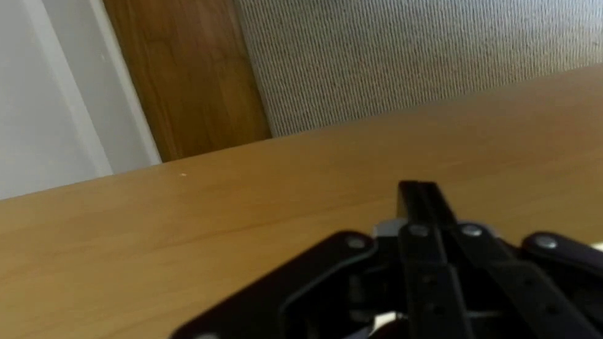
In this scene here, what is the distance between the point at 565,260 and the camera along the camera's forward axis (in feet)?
0.35

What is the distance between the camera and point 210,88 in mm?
841

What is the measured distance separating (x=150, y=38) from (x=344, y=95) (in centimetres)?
35.9

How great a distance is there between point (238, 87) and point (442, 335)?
796 mm

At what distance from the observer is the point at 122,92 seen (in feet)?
2.84

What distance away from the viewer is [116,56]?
33.35 inches

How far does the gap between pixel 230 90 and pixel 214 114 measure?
56 millimetres

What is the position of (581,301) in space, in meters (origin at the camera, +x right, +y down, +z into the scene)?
(0.070, 0.033, 0.108)

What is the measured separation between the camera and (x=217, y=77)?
32.83 inches

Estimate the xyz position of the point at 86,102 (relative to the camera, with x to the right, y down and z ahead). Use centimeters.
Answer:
(-34.2, -10.8, 74.3)

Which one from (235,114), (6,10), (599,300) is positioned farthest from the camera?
(235,114)

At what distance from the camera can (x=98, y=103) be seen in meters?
0.77

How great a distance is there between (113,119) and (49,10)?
0.635 ft

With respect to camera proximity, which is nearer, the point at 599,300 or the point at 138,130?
the point at 599,300

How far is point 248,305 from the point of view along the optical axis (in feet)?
0.32

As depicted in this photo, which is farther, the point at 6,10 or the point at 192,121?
the point at 192,121

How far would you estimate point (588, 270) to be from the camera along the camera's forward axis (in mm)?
103

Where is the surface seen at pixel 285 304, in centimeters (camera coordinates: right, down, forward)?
(-0.3, 2.9, 9.6)

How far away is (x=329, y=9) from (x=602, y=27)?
492 mm

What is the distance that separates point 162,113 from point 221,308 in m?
0.81

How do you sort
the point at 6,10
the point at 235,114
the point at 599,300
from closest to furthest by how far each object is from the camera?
the point at 599,300, the point at 6,10, the point at 235,114

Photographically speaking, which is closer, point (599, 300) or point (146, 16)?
point (599, 300)

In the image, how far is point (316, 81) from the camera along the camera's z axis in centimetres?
80.4
